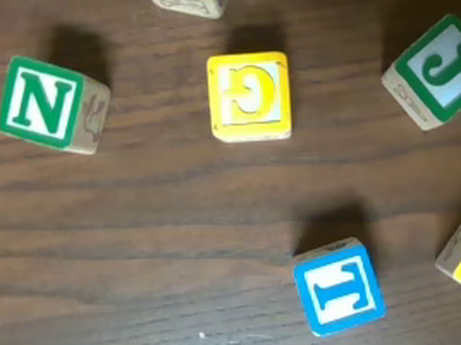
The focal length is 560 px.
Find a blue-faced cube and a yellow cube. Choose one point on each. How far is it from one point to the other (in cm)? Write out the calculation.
Blue-faced cube: pixel (334, 270), depth ≈ 21.7 cm
Yellow cube: pixel (250, 76), depth ≈ 20.9 cm
Gap across the image ≈ 8.0 cm
Depth gap = 21.7 − 20.9 = 0.8 cm
Total distance = √(gap across the image² + depth gap²) = √(8.0² + 0.8²) = 8.0 cm
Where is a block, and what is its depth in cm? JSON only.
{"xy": [444, 69], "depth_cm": 20.8}
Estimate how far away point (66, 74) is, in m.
0.21
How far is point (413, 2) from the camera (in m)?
0.23
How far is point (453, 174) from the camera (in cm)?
24.3
